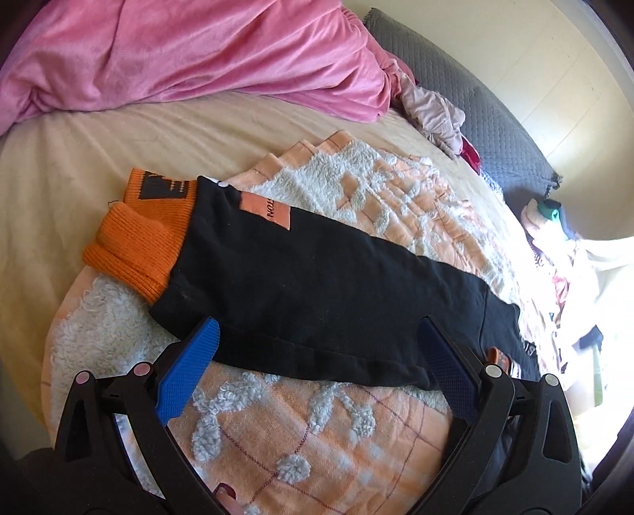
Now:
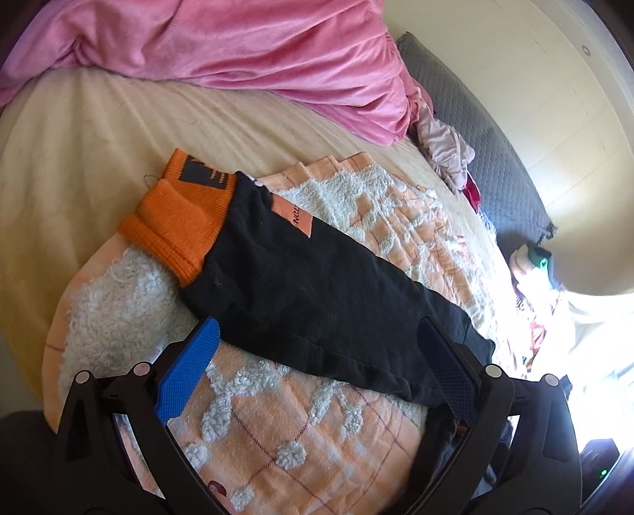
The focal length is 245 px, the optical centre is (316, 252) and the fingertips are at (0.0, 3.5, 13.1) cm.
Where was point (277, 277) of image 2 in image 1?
[253, 279]
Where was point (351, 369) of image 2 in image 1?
[351, 368]
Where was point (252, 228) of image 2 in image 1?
[220, 232]
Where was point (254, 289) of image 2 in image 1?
[227, 296]
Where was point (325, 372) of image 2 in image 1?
[321, 375]
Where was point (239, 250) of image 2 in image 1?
[206, 257]
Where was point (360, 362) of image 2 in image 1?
[361, 358]
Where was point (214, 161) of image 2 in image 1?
[178, 171]
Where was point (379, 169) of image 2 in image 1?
[360, 144]
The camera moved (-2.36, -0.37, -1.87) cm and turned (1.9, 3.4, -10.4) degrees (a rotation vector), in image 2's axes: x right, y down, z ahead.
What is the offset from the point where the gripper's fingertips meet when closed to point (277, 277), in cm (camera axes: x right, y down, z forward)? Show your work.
Match in image 1: (253, 279)
Lens distortion: small
Corrected for the turn = (253, 279) rotated by (-1.9, -3.4, 10.4) degrees = (232, 274)
Parallax in x = 232 - 277 = -45 px
Pixels from centre = 232 - 316 = -84 px
Depth = (focal length · move right - pixels from centre · move ahead) / parallax = (245 · (-2.36) - (-84) · (-1.87)) / (-45) = (-578.2 - 157.08) / (-45) = -735.28 / (-45) = 16.3 cm
Right of the camera = (x - centre x) · depth / focal length = (277 - 316) · 16.3 / 245 = -2.6 cm
Down from the camera = (y - centre y) · depth / focal length = (277 - 252) · 16.3 / 245 = 1.7 cm
Offset = (right, down, depth) - fingertips = (-2.6, 1.7, 16.3) - (0.0, 3.5, 13.1) = (-2.6, -1.8, 3.2) cm
Between the fingers? no
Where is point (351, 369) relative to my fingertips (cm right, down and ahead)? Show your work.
Match in image 1: (351, 368)
Lens distortion: small
Corrected for the turn = (351, 368) rotated by (-1.9, -3.4, 10.4) degrees = (314, 381)
Parallax in x = 314 - 351 = -37 px
Pixels from centre = 314 - 316 = -2 px
Depth = (focal length · move right - pixels from centre · move ahead) / parallax = (245 · (-2.36) - (-2) · (-1.87)) / (-37) = (-578.2 - 3.74) / (-37) = -581.94 / (-37) = 15.7 cm
Right of the camera ≈ 2.5 cm
Down from the camera ≈ 8.2 cm
Offset = (right, down, depth) - fingertips = (2.5, 8.2, 15.7) - (0.0, 3.5, 13.1) = (2.5, 4.7, 2.6) cm
Between the fingers? no
